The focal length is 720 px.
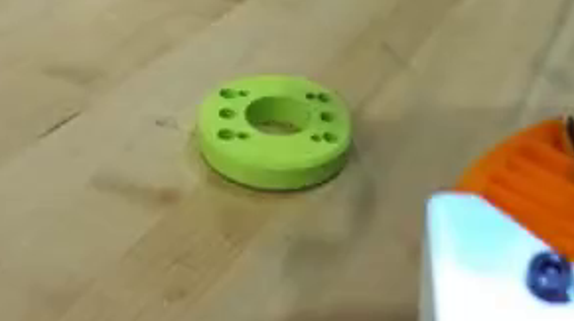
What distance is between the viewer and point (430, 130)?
1.501 ft

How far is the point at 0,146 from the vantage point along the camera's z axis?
16.41 inches

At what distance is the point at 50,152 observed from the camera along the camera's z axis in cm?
41.5

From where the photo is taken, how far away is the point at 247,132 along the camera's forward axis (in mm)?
409

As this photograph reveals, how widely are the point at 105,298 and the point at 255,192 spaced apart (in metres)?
0.097

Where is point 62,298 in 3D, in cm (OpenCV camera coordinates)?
(-9.7, 6.0, 34.4)

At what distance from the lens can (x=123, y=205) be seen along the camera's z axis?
0.389 metres

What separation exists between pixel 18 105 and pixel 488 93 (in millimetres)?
301

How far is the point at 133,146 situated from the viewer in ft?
1.392

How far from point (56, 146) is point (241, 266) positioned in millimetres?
133

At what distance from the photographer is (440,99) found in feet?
1.588

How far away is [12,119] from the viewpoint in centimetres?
43.5

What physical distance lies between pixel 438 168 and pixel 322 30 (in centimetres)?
16.6

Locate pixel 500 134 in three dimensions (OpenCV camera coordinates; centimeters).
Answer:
(14.1, -1.6, 46.2)

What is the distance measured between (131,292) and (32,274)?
0.045m

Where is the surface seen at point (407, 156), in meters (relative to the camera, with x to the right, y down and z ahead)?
(0.074, -0.002, 0.435)

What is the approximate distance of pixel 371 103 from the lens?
0.475 m

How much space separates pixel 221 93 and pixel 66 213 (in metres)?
0.110
